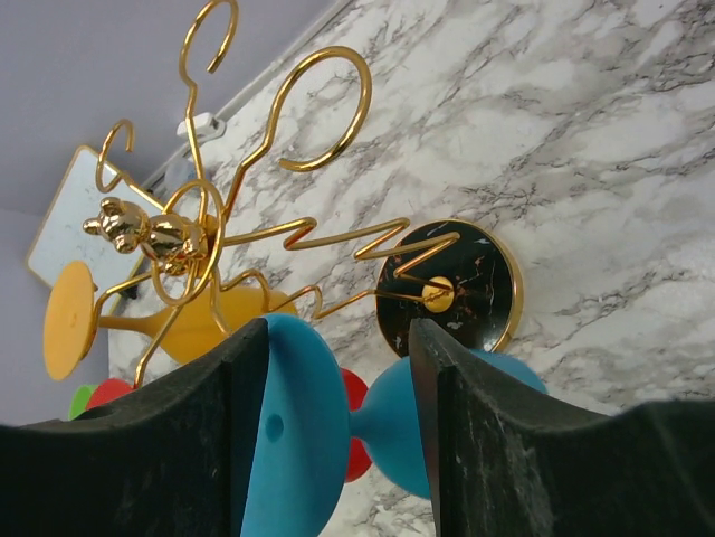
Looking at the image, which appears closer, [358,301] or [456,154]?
[456,154]

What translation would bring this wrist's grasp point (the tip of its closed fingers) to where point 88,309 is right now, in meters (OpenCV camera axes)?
(-0.153, 0.005, 0.108)

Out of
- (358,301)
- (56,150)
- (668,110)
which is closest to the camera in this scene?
(668,110)

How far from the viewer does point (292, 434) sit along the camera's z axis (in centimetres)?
13.7

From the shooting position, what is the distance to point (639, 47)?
37.8 cm

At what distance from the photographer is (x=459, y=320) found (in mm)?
417

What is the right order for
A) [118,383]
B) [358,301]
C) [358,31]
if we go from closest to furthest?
[118,383]
[358,301]
[358,31]

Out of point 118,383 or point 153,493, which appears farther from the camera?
point 118,383

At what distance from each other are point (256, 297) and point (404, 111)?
0.30 meters

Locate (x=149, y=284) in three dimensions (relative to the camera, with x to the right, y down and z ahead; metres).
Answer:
(-0.403, 0.027, 0.837)

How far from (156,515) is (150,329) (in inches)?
10.40

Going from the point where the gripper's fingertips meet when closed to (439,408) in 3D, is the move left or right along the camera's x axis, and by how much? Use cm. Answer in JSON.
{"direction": "right", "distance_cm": 2.5}

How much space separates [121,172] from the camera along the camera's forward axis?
0.80m

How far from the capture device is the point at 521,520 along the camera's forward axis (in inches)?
2.38

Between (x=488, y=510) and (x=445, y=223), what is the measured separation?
1.278 feet

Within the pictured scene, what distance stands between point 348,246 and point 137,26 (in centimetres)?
44.5

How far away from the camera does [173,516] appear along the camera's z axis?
0.237 ft

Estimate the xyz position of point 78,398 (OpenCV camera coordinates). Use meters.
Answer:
(-0.374, 0.171, 0.579)

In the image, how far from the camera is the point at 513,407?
73 millimetres

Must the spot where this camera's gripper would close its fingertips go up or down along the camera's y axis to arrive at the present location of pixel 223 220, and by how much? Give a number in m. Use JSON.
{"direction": "up", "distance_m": 0.042}

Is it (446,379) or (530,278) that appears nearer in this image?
(446,379)

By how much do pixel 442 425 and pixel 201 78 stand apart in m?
0.78

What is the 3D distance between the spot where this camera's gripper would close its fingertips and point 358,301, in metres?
0.37

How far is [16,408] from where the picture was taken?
30.79 inches

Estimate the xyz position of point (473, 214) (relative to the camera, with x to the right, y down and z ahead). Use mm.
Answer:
(116, -57, 449)

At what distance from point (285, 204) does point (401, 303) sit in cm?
26.1

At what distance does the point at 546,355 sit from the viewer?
15.11 inches
